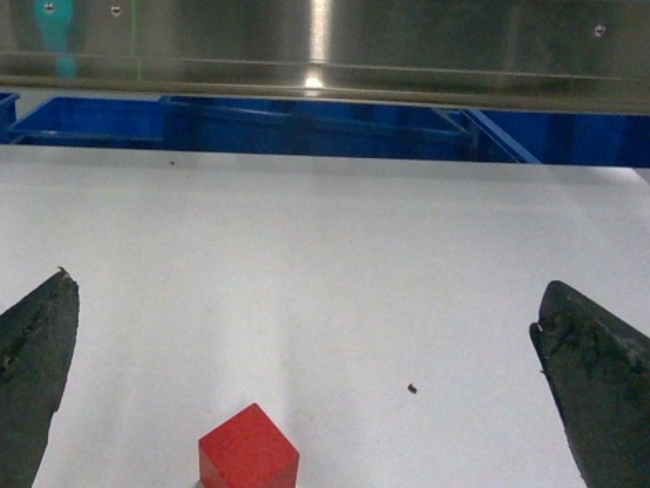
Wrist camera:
**What do the fingertips have to move, sideways, up/down and forward/back, to reach the red magnetic block at x=249, y=447 in mm?**
left by 13; down by 164; forward by 77

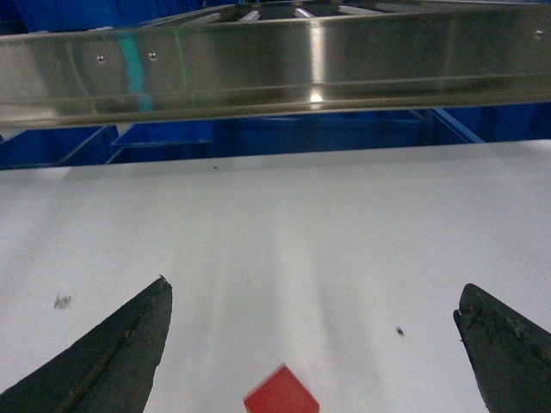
**What do the fingertips have to move, sideways, up/down and forward/back, to reach the magnetic block at x=281, y=392 in mm?**
left by 10; down by 130; forward by 51

